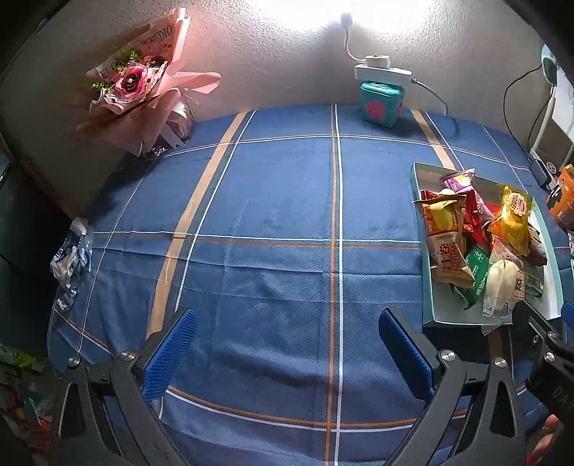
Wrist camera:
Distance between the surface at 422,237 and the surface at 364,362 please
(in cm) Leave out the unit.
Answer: 15.9
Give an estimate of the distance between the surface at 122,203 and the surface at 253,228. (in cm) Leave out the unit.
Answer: 35.0
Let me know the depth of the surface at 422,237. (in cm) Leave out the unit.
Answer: 22.8
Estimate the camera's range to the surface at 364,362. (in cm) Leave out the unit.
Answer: 18.6
